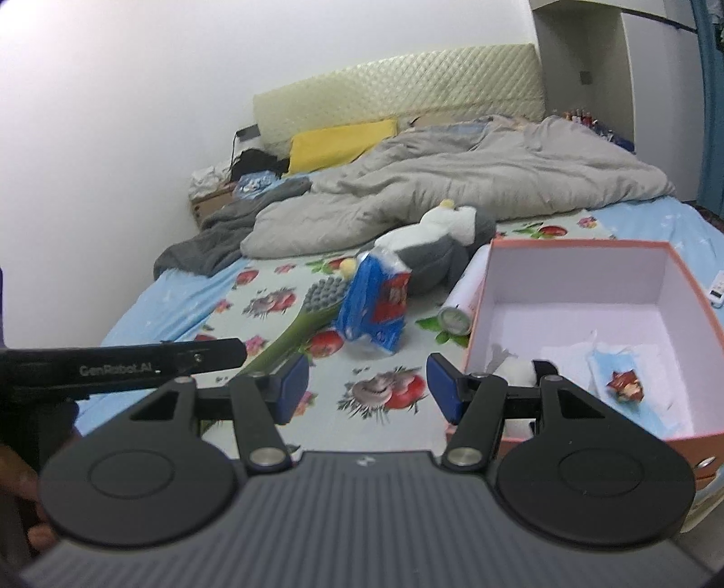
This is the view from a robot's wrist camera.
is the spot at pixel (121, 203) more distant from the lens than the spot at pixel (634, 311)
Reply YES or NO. YES.
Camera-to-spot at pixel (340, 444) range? 38.2 cm.
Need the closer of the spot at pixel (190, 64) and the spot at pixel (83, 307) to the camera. The spot at pixel (83, 307).
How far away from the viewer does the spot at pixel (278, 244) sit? 87.5 cm.
